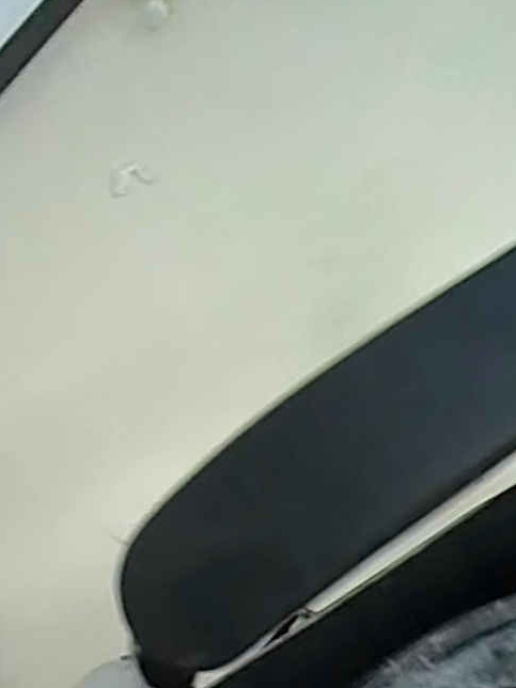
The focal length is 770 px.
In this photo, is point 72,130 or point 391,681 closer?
point 391,681

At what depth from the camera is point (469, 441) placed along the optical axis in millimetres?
176

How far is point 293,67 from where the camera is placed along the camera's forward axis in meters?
1.227

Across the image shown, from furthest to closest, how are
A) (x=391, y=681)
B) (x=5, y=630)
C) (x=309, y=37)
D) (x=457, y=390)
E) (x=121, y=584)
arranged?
1. (x=309, y=37)
2. (x=5, y=630)
3. (x=391, y=681)
4. (x=121, y=584)
5. (x=457, y=390)

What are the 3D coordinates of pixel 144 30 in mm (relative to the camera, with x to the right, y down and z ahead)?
(-159, -445, 1157)

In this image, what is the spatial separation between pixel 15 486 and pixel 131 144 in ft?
1.538

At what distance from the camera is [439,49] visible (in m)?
1.396

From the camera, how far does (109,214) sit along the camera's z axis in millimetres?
1036

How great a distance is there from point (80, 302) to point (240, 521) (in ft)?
2.697

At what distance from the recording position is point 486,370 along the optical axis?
181 millimetres

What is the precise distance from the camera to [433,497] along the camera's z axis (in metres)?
0.181

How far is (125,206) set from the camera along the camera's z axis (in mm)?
1048

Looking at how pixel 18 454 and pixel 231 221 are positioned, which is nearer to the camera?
pixel 18 454

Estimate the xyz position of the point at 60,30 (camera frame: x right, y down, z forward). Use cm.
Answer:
(-28.4, -45.1, 118.3)

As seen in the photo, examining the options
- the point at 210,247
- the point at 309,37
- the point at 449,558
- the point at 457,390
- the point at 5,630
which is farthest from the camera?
the point at 309,37

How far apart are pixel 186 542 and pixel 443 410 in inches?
2.93

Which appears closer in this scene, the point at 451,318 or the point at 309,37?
the point at 451,318

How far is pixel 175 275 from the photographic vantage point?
3.327 ft

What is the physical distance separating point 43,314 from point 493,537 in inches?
28.09

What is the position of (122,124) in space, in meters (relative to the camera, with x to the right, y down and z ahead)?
(-0.176, -0.286, 1.054)

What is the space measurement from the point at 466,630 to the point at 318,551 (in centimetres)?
13.5

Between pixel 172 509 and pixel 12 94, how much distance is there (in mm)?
1037

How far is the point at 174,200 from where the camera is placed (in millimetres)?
1064
